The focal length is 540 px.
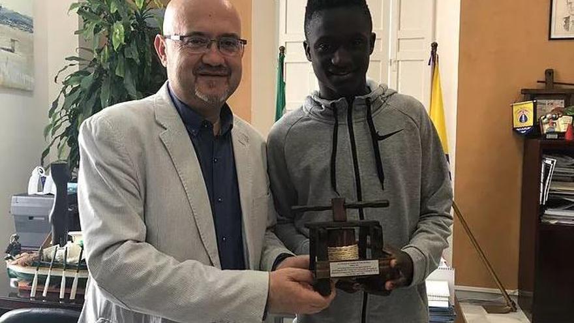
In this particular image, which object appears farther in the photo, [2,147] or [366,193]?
[2,147]

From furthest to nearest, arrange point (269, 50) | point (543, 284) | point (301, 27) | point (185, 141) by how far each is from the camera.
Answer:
point (301, 27) > point (543, 284) > point (269, 50) > point (185, 141)

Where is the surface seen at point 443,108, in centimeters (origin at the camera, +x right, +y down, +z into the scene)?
(117, -40, 402)

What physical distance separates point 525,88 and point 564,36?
42cm

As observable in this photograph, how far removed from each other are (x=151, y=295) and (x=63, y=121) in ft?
7.87

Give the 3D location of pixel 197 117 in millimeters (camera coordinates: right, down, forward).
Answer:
(-209, -102, 1245)

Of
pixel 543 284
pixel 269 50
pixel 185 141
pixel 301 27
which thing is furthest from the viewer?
pixel 301 27

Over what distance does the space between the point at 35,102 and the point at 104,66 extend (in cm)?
84

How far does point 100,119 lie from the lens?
1144mm

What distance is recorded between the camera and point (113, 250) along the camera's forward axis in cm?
105

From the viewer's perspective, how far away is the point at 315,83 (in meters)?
4.87

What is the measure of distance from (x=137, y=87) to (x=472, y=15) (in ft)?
7.62

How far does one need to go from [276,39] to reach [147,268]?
12.8 feet

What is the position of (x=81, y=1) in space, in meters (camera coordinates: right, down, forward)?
(-1.30, -1.01, 3.38)

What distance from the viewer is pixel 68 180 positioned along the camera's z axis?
2168mm

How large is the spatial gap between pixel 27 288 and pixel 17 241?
40 cm

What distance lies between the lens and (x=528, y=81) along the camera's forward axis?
3.64 meters

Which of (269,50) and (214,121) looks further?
(269,50)

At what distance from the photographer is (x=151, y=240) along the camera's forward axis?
3.71 ft

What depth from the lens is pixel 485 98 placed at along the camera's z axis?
3.71 metres

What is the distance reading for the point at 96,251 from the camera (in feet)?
3.48

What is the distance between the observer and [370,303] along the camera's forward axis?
1.29 meters

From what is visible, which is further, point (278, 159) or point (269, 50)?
point (269, 50)
